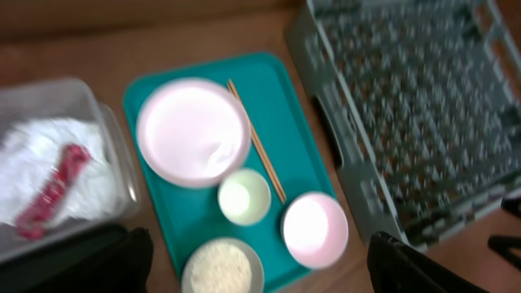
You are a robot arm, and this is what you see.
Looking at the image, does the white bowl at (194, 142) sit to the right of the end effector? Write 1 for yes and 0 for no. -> 0
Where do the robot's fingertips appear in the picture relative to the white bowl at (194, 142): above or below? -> Below.
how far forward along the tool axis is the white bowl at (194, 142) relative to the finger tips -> About 34.5 cm.
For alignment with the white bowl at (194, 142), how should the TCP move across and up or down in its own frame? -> Left 11.7 cm, then down 12.1 cm.
